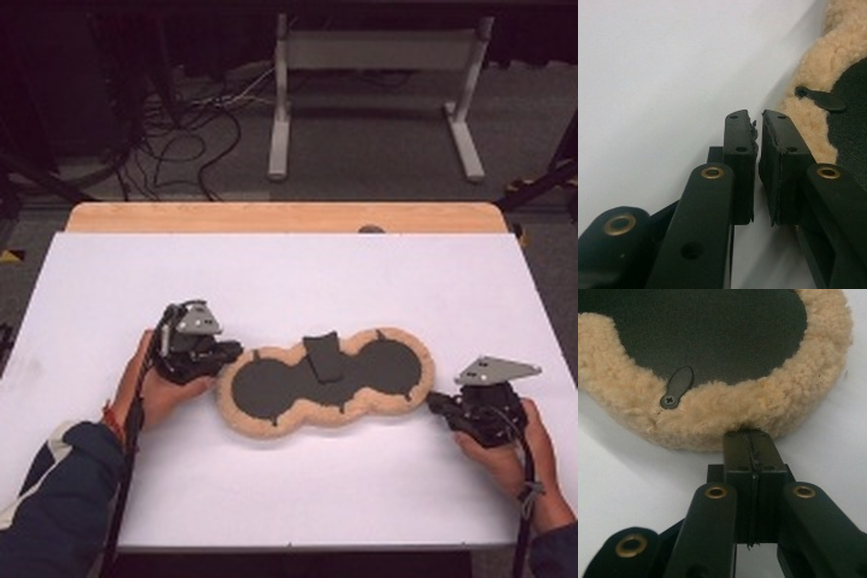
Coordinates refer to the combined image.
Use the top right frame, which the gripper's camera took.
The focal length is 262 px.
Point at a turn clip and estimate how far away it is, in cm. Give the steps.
Location: (820, 100)
Endpoints: (798, 86), (846, 109)
Apparent size = sqrt((846 - 798)^2 + (109 - 86)^2) = 53 px
Real size: about 2.5 cm
Depth = focal length * real size / apparent size = 262 * 2.5 / 53 = 12.4 cm
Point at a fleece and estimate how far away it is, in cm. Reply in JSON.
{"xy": [852, 36], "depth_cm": 13.8}
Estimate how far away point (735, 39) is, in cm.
16.1
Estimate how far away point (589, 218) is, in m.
0.110
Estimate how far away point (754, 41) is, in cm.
15.9
